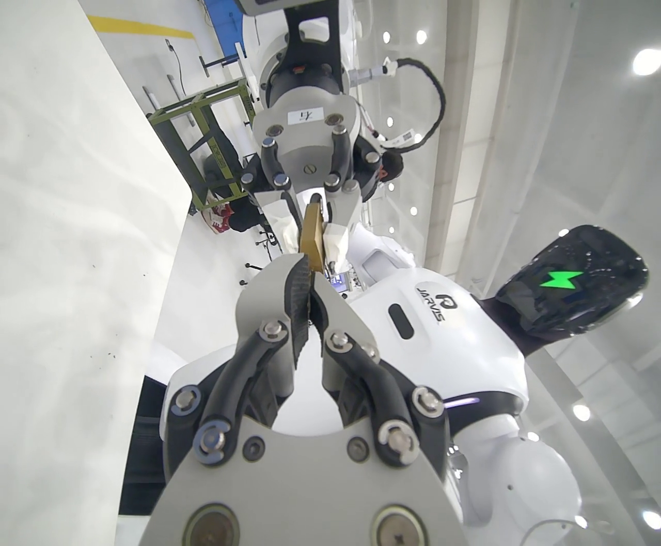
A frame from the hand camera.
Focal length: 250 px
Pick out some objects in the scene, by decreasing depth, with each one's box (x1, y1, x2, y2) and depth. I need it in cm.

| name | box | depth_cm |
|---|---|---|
| red shoe | [211, 218, 230, 234] | 233.5 |
| red shoe | [212, 203, 233, 218] | 233.0 |
| green metal frame | [149, 78, 255, 210] | 143.7 |

